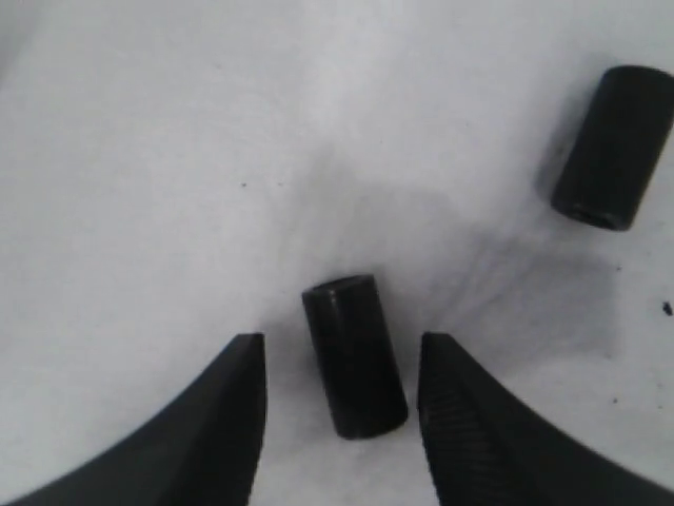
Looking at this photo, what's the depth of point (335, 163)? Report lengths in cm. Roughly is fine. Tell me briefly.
In camera coordinates, point (335, 163) has a depth of 13 centimetres.
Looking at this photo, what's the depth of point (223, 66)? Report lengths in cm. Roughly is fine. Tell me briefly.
In camera coordinates, point (223, 66) has a depth of 13 centimetres.
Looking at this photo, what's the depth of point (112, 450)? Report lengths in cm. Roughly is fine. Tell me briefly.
In camera coordinates, point (112, 450) has a depth of 7 centimetres.
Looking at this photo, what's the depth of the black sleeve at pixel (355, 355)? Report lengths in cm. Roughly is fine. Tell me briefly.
In camera coordinates, the black sleeve at pixel (355, 355) has a depth of 12 centimetres.
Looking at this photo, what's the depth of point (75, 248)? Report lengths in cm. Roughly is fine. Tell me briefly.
In camera coordinates, point (75, 248) has a depth of 13 centimetres.
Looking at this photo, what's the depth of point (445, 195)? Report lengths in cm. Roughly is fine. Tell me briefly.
In camera coordinates, point (445, 195) has a depth of 13 centimetres.
